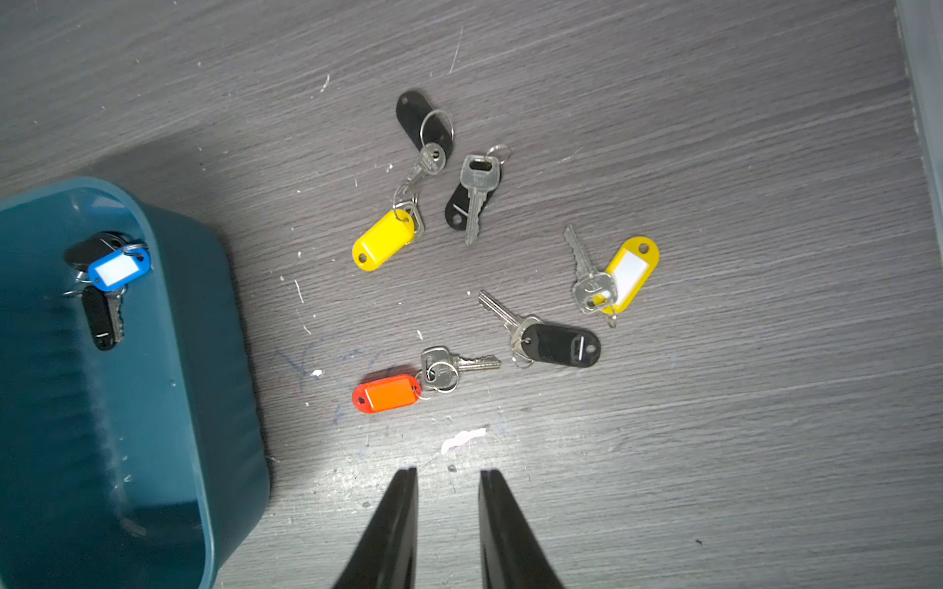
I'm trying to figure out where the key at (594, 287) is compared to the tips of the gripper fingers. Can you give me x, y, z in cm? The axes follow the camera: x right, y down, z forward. (8.5, -5.6, 11.2)
